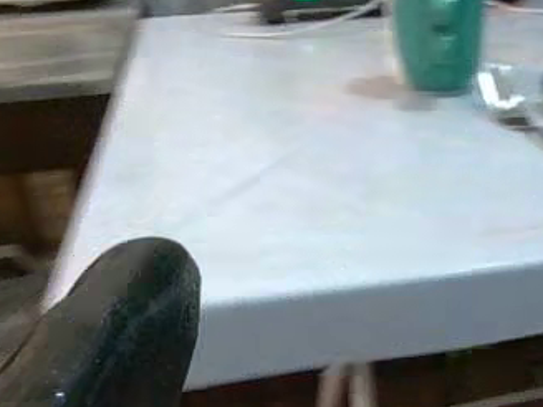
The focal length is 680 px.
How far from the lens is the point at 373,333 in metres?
0.284

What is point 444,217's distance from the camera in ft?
1.086

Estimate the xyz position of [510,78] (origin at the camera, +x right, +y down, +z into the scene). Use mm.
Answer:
(176, -93, 481)

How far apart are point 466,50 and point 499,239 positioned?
23.2 centimetres

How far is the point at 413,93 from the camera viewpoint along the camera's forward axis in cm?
53.2

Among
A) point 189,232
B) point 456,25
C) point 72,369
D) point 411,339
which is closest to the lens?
point 72,369

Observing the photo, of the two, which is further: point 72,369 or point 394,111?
point 394,111

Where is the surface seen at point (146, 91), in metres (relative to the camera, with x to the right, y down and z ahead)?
(-0.103, -0.093, 0.592)

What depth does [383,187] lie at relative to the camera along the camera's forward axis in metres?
0.369

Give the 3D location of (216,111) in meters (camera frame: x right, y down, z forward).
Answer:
(-0.041, -0.069, 0.523)

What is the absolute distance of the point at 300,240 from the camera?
32.0cm

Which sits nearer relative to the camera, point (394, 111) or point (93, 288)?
point (93, 288)

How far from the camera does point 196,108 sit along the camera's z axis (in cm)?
53.5

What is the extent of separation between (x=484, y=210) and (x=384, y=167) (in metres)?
0.079

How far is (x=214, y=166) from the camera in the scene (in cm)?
41.8

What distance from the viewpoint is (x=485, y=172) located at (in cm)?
37.8

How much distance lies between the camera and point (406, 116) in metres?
0.478

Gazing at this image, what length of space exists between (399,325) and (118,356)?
22.5 centimetres

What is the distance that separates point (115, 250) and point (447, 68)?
44.0cm

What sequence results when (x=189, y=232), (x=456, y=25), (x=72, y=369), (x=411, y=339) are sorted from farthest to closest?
(x=456, y=25)
(x=189, y=232)
(x=411, y=339)
(x=72, y=369)

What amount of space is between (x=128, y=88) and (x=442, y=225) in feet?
1.191

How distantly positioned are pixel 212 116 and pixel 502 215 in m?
0.252

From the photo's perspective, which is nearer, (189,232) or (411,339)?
(411,339)
